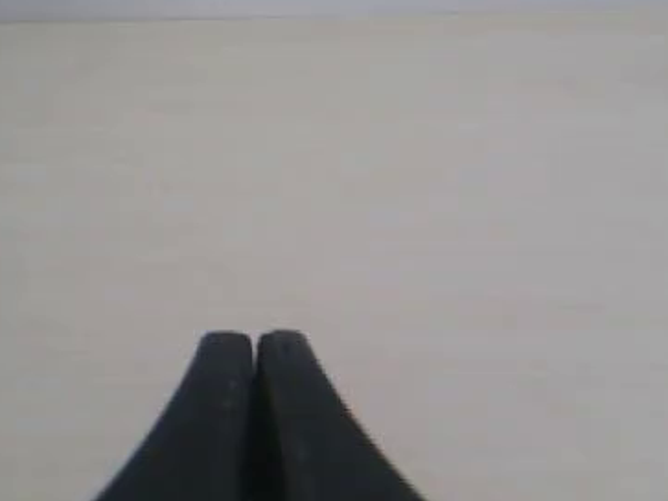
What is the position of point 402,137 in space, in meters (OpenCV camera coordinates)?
(0.040, -0.067, 0.539)

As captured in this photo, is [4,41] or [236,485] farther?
[4,41]

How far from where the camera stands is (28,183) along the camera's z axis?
1.605ft

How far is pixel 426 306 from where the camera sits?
423mm

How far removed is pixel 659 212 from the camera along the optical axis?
48.8 cm

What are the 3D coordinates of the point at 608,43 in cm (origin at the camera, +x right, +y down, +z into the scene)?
(19.1, -14.5, 64.4)

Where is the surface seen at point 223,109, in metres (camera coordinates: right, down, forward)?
(-0.069, -0.088, 0.559)

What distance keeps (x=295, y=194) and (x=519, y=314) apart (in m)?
0.135

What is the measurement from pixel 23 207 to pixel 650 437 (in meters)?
0.315

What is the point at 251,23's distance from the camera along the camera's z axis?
661mm

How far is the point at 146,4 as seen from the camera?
65.8cm

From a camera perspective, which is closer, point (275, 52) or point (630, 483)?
point (630, 483)

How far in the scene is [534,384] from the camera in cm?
38.9

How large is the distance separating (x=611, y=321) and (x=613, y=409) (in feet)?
0.173

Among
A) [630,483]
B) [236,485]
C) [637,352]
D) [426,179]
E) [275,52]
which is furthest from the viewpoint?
[275,52]

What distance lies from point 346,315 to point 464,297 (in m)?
0.056

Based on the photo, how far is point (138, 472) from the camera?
0.273ft

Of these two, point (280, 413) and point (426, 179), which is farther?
point (426, 179)

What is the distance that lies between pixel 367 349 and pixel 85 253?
148 mm

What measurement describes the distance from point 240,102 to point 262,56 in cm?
6.7

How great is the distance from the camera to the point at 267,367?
0.346 ft

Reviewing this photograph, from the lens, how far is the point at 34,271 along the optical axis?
0.430 metres

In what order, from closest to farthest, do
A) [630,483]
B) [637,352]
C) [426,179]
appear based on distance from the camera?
[630,483] → [637,352] → [426,179]
